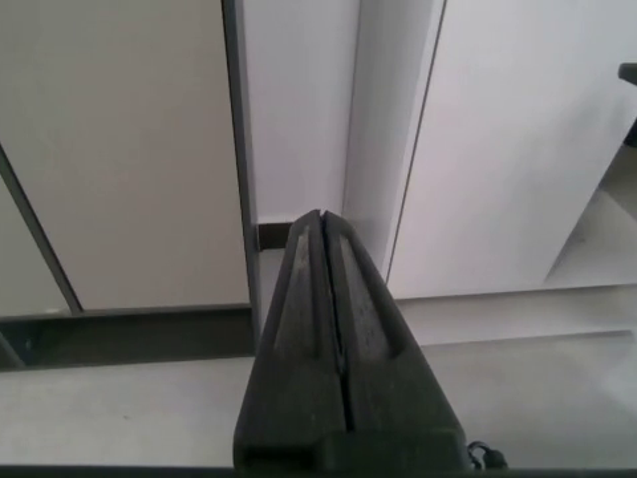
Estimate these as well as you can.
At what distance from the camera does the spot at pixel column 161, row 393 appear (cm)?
58.9 cm.
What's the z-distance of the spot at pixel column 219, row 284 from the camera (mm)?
526 mm.
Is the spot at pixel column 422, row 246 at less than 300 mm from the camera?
No.
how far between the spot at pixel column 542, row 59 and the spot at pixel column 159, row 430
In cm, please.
60.2 cm.
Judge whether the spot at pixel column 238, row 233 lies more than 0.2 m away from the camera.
Yes.
